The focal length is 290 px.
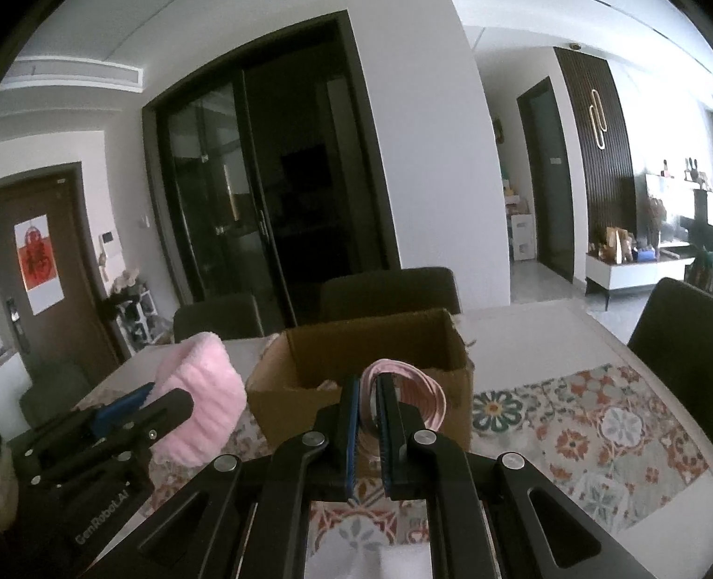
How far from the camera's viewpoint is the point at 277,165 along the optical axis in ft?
5.115

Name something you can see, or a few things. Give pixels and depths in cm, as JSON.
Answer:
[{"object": "table", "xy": [595, 433], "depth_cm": 24.4}, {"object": "open cardboard box", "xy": [315, 358], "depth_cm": 41.0}]

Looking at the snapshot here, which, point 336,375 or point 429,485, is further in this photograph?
point 336,375

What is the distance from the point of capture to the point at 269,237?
1666 mm

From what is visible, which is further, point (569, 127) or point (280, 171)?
point (569, 127)

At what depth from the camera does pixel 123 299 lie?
1.646m

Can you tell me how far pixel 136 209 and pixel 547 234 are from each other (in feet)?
13.512

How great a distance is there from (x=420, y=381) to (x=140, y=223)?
232.5 centimetres

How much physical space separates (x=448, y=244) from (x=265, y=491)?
4.850ft

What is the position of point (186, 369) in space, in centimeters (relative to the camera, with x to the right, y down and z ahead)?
(-9.9, 4.5, 14.1)

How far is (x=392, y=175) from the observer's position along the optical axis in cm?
134.7

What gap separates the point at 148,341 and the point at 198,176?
123.9 cm

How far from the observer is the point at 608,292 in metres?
1.663

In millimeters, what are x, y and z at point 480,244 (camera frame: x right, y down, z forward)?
(643, -239, 1392)

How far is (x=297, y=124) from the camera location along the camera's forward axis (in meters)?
1.476

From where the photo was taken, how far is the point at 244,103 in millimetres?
1412

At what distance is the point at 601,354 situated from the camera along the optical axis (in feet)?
1.234
